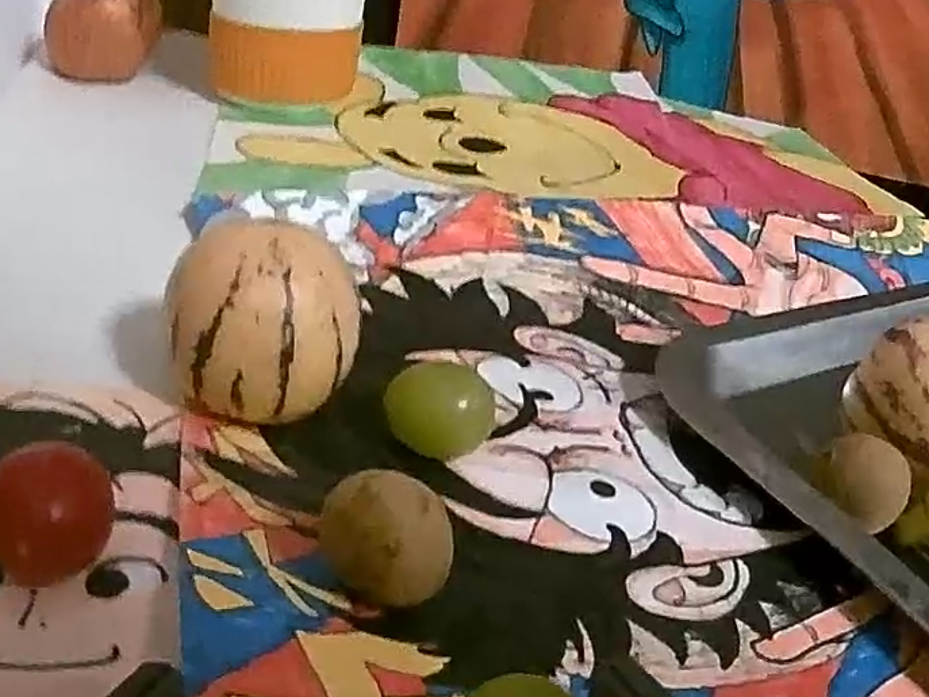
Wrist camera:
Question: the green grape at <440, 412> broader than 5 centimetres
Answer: No

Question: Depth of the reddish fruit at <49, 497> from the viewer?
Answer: 19.5 centimetres

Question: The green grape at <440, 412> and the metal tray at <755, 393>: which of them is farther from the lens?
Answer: The metal tray

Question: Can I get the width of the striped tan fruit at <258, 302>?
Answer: 4.9 centimetres

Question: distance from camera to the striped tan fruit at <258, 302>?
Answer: 24.1 centimetres

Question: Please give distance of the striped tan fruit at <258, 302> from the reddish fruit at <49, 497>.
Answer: 7.5 centimetres

